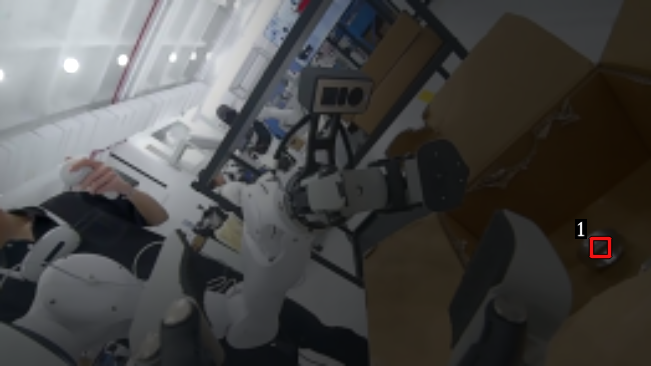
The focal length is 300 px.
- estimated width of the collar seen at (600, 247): 51 millimetres
